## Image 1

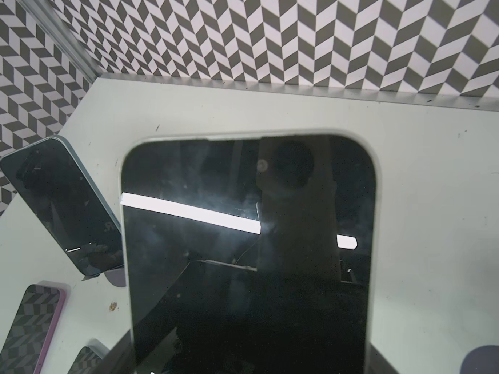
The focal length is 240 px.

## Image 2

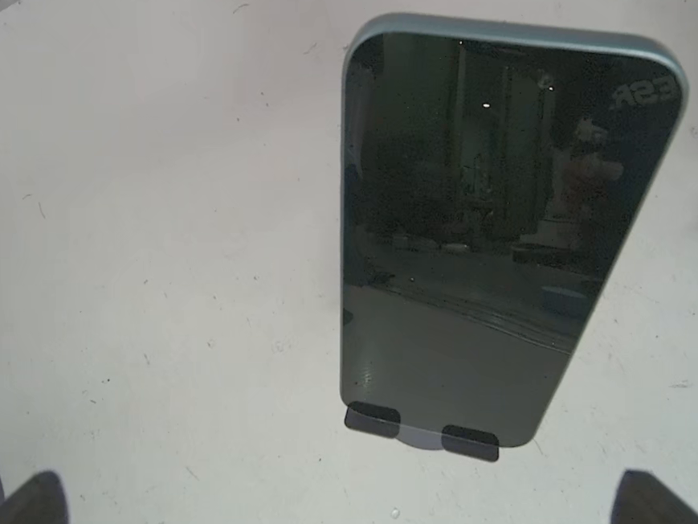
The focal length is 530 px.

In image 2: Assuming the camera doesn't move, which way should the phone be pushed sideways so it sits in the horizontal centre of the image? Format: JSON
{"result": "left"}

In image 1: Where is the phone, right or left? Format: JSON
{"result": "left"}

